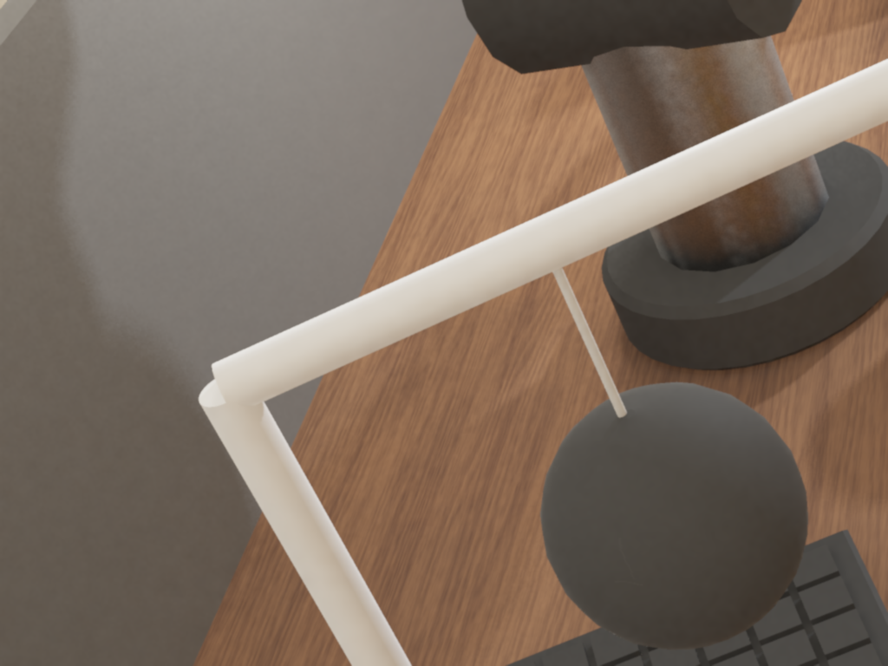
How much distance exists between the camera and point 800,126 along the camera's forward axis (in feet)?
1.305

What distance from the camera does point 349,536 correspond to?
89.7cm

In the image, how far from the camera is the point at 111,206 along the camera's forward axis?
2.865ft

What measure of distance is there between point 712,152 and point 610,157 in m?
0.685

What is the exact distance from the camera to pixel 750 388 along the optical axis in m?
0.868

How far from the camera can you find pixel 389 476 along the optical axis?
0.922 metres

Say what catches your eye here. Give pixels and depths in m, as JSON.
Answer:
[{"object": "ball", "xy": [675, 516], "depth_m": 0.413}]

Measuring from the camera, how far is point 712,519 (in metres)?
0.414

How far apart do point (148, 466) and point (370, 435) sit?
0.423 feet

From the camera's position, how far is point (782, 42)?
1110mm

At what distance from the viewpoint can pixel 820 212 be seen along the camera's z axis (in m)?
0.887

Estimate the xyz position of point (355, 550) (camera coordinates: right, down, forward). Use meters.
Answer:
(-0.038, 0.093, 0.887)

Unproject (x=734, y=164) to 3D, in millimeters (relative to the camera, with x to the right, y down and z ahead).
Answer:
(56, -33, 399)

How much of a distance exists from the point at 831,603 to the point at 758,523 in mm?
313

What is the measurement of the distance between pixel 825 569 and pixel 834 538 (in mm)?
19

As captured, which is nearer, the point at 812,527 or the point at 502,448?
the point at 812,527

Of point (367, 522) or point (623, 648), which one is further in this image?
point (367, 522)
